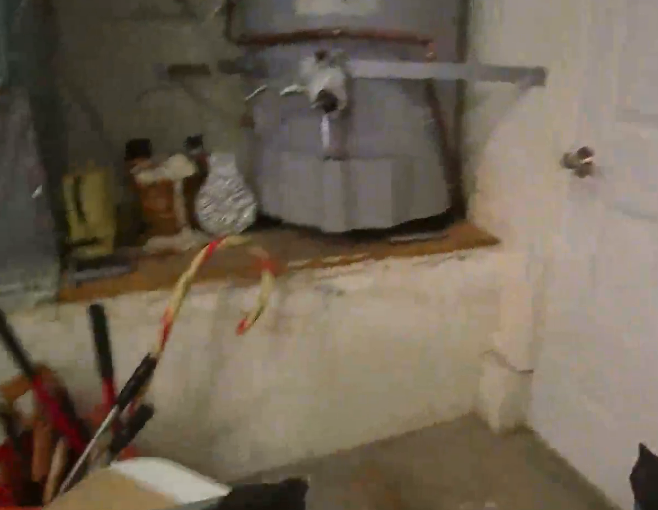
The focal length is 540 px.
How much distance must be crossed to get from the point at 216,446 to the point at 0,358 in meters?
0.54

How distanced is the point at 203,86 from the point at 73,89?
0.38m

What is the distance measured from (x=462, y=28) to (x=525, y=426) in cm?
124.3

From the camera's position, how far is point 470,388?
1.65 metres

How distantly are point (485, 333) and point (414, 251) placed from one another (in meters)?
0.37

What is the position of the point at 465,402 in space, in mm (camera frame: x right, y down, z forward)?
(424, 467, 1670)

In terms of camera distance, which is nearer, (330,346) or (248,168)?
(330,346)

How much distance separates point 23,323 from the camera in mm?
1159

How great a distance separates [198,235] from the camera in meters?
1.55

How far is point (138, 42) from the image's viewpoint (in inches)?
68.41

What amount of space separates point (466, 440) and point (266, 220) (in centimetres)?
89.5

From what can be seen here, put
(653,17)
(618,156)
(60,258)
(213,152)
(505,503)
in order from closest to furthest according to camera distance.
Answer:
1. (653,17)
2. (618,156)
3. (505,503)
4. (60,258)
5. (213,152)

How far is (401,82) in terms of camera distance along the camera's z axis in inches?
55.05

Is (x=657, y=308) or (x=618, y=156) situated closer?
(x=657, y=308)

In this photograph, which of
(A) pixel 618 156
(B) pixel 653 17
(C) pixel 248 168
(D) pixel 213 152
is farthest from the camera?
(D) pixel 213 152

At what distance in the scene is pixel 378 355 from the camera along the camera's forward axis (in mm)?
1484

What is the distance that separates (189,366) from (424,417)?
2.414 ft

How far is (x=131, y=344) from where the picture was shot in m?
1.21

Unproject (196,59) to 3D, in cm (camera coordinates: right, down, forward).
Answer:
(-41.7, -60.9, 180.5)

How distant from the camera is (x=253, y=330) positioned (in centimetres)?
133.0

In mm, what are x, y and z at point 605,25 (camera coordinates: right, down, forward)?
(595, -537, 1136)

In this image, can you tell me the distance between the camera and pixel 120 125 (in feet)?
5.77
